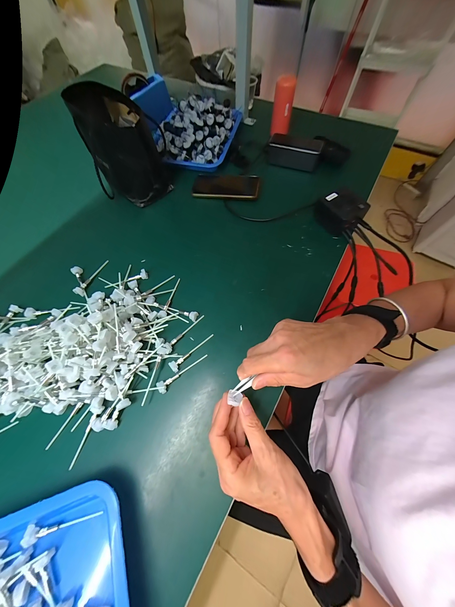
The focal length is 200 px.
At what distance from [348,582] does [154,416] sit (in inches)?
10.40

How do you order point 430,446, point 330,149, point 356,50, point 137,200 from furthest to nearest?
point 356,50, point 330,149, point 137,200, point 430,446

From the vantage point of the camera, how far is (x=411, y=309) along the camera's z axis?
0.278m

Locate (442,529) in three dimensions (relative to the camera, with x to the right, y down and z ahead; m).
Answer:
(0.158, 0.166, 0.147)

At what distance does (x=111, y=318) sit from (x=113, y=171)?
332 millimetres

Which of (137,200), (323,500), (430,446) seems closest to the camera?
(430,446)

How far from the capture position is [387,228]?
1595 mm

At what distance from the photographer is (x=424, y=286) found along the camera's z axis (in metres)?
0.295

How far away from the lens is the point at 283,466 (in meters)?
0.196

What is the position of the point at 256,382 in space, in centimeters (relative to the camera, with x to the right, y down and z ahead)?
(3.4, 9.1, 23.2)

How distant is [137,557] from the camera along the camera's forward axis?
23.6 cm

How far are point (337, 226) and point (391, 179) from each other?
6.712ft

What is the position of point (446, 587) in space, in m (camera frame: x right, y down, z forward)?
(0.151, 0.196, 0.139)

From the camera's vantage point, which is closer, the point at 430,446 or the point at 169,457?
the point at 430,446

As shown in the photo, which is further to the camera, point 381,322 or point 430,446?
point 381,322

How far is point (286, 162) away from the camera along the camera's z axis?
0.533 meters

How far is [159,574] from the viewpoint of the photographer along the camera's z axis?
0.807 ft

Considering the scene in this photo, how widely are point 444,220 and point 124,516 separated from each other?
2113 millimetres

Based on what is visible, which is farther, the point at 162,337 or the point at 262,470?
the point at 162,337

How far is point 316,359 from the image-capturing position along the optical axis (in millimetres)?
207

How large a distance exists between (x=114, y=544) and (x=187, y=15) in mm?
2775

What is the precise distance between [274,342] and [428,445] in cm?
16.3

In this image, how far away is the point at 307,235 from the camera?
1.451 ft
